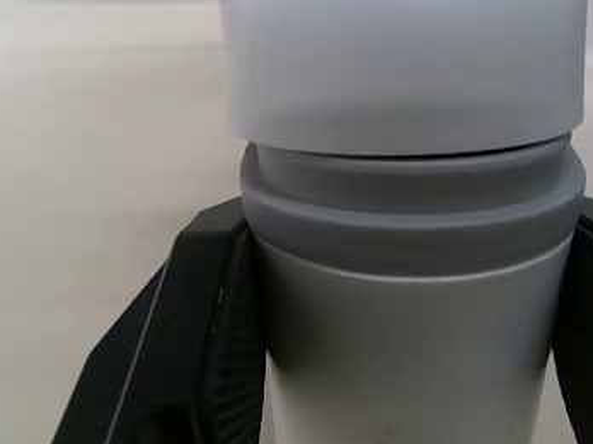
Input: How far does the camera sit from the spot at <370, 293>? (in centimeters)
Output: 7.3
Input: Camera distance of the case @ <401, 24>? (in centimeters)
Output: 6.5
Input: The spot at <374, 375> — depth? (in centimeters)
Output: 7.9
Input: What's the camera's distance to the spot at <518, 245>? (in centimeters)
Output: 7.0
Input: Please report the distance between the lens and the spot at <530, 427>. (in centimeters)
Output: 9.3
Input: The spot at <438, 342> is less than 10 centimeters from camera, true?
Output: Yes
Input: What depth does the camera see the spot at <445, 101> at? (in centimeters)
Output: 6.5
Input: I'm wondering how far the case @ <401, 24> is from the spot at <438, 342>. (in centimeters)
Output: 3.5
